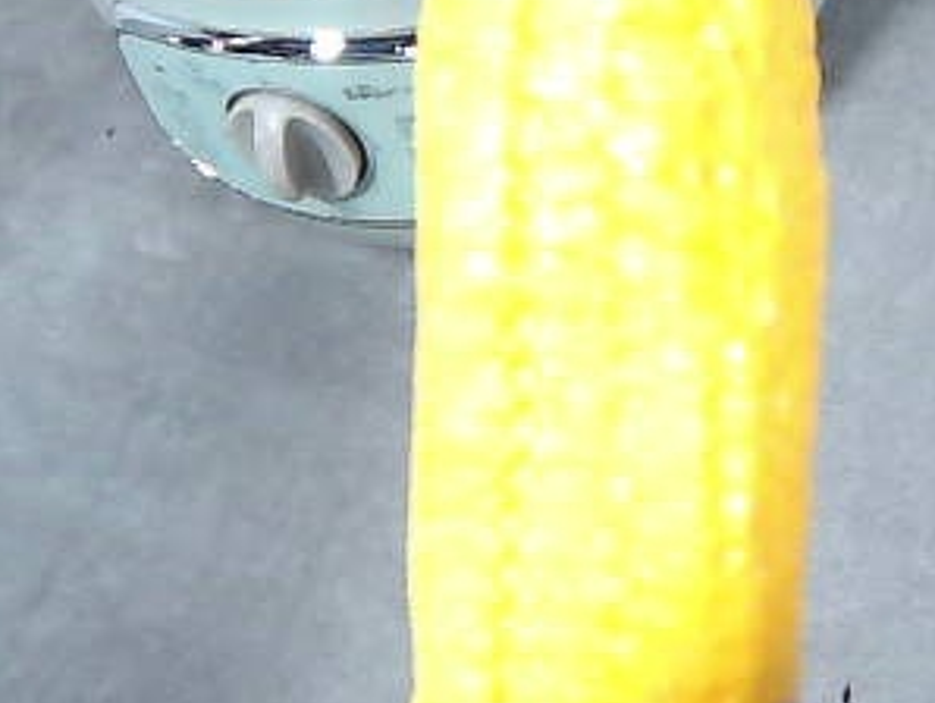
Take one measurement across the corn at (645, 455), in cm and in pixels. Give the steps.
True size ≈ 3.5 cm
Opposite edges: (413, 450), (812, 459)
Apparent size = √((812 - 413)² + (459 - 450)²) = 399 px
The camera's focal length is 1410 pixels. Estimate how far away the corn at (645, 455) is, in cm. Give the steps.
Depth = focal length × true size / apparent size = 1410 × 3.5 / 399 = 12.4 cm
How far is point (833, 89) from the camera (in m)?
0.470
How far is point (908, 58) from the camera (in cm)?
46.8
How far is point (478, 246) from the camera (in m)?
0.118
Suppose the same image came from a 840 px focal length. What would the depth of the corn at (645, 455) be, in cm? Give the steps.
Depth = focal length × true size / apparent size = 840 × 3.5 / 399 = 7.4 cm
